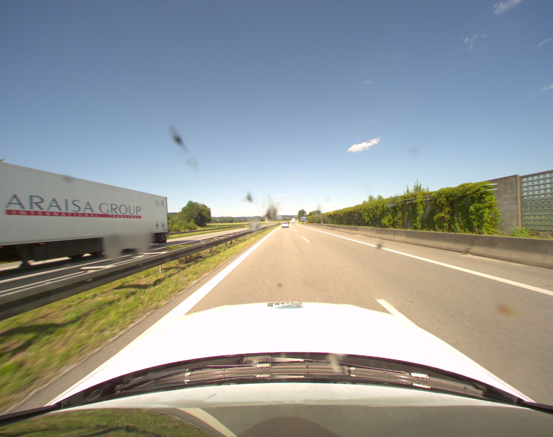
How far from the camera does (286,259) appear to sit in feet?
29.5

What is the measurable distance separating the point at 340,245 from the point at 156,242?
536 inches

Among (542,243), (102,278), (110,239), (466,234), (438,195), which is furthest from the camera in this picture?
(438,195)

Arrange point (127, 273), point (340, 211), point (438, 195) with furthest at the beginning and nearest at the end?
1. point (340, 211)
2. point (438, 195)
3. point (127, 273)

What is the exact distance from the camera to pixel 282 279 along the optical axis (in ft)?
19.5

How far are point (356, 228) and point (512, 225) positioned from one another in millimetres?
15471

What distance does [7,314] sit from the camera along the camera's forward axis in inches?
108

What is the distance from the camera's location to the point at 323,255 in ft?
31.9

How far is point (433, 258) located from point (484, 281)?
3.50 meters

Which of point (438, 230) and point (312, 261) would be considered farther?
point (438, 230)

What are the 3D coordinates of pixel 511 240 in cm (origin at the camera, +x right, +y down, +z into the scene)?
(856, 78, 770)

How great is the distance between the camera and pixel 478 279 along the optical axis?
17.8ft

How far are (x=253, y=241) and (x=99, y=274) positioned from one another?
42.7 ft

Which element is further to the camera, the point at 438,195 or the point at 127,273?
the point at 438,195

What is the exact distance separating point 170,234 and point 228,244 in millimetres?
7600

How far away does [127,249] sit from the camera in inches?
541

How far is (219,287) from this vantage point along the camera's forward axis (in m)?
5.37

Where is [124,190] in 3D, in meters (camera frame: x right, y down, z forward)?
(-9.34, -1.69, 13.75)

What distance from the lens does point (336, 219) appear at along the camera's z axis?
4267cm

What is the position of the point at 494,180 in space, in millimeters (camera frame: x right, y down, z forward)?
(10567, -1813, 10283)

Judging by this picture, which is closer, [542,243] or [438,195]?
[542,243]

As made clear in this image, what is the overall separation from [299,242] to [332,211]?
31069 mm

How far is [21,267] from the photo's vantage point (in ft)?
27.4
